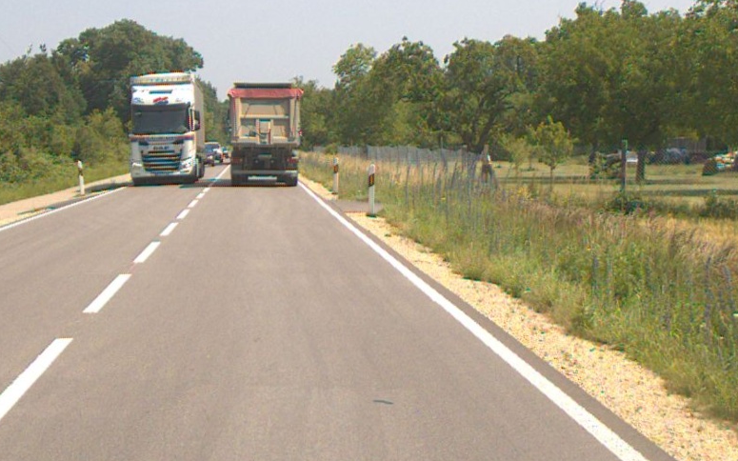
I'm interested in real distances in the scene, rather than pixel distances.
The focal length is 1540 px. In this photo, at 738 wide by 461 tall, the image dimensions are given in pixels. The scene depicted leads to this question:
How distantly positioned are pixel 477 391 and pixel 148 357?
2.54m

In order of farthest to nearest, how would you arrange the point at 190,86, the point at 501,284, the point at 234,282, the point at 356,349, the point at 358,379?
1. the point at 190,86
2. the point at 501,284
3. the point at 234,282
4. the point at 356,349
5. the point at 358,379

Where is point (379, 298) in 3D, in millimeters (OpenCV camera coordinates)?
(102, 653, 15585)

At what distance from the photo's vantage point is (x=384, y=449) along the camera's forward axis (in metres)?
7.94

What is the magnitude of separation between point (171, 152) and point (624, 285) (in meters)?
45.7

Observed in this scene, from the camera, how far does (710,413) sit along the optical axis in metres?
9.67

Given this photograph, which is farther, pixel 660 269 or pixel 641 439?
pixel 660 269

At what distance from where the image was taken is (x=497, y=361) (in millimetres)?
11055

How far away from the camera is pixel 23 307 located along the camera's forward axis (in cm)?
1464

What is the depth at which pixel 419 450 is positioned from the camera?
7931 mm

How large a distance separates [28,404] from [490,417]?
2.71 meters

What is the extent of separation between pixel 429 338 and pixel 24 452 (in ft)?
17.3

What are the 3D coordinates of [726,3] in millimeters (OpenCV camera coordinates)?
(14814, -9022, 64340)

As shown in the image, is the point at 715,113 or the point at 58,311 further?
the point at 715,113

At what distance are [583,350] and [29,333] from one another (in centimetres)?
447

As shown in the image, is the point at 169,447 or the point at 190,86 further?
the point at 190,86

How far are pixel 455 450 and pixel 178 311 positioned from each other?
6678 mm

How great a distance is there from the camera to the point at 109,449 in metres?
7.81

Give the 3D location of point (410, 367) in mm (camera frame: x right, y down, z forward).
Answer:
(287, 898, 10701)

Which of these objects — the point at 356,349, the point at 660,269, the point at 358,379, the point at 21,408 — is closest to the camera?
the point at 21,408

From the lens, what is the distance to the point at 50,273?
18.4 m

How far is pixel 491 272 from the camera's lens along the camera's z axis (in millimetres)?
19455

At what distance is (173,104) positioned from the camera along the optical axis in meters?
60.6
